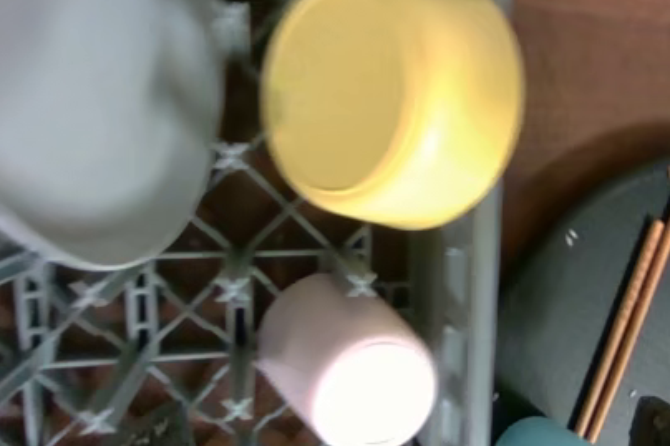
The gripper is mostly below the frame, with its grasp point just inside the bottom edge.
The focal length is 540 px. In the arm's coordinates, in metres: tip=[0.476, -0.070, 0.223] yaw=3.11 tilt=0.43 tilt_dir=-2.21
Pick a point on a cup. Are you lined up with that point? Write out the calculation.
Cup: at (345, 360)
Where the gripper would land: (315, 258)
Offset right in the picture ~ 0.005 m
Offset up in the picture ~ -0.029 m
Picture right, in the arm's axes = (cos(yaw), sin(yaw)) = (cos(3.11), sin(3.11)) = (-1.000, 0.032)
Picture up, in the arm's axes = (-sin(yaw), cos(yaw)) = (-0.032, -1.000)
Move = offset right * picture right + offset up * picture up = 0.005 * (-1.000, 0.032) + (-0.029) * (-0.032, -1.000) = (-0.004, 0.029) m
New position = tip + move = (0.476, -0.070) + (-0.004, 0.029) = (0.472, -0.041) m
Distance to move = sqrt((-0.004)**2 + 0.029**2) = 0.029 m
Lined up (within 0.02 m)? 0.029 >= 0.02, so no
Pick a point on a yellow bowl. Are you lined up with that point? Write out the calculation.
Yellow bowl: at (393, 88)
Where the gripper would land: (315, 258)
Offset right in the picture ~ 0.021 m
Offset up in the picture ~ 0.078 m
Picture right, in the arm's axes = (cos(yaw), sin(yaw)) = (cos(3.11), sin(3.11)) = (-1.000, 0.032)
Picture up, in the arm's axes = (-sin(yaw), cos(yaw)) = (-0.032, -1.000)
Move = offset right * picture right + offset up * picture up = 0.021 * (-1.000, 0.032) + 0.078 * (-0.032, -1.000) = (-0.023, -0.077) m
New position = tip + move = (0.476, -0.070) + (-0.023, -0.077) = (0.453, -0.147) m
Distance to move = sqrt((-0.023)**2 + (-0.077)**2) = 0.080 m
Lined up (within 0.02 m)? 0.080 >= 0.02, so no
